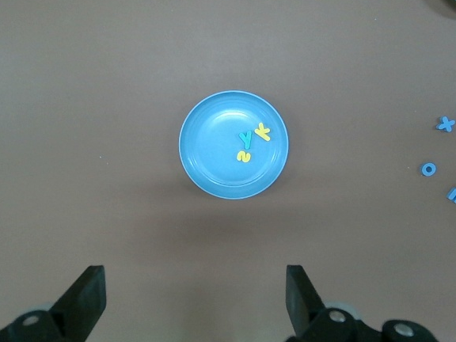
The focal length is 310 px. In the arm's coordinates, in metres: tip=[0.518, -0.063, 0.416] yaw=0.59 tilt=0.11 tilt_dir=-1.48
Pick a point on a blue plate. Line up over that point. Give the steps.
Blue plate: at (228, 157)
Going straight down, the gripper lands at: (223, 147)
Offset right in the image ≈ 0.009 m
Offset up in the image ≈ -0.018 m
Image right, in the arm's axes = (cos(yaw), sin(yaw)) = (cos(0.59), sin(0.59)) = (0.831, 0.556)
Image up, in the arm's axes = (-sin(yaw), cos(yaw)) = (-0.556, 0.831)
Move = offset right × image right + offset up × image up = 0.009 × (0.831, 0.556) + (-0.018) × (-0.556, 0.831) = (0.017, -0.010) m
Target = tip + move = (0.518, -0.063) + (0.017, -0.010) = (0.535, -0.073) m
Distance to move = √(0.017² + (-0.010)²) = 0.01972 m
Lined up before the move (within 0.02 m)? 0.01972 < 0.02, so yes
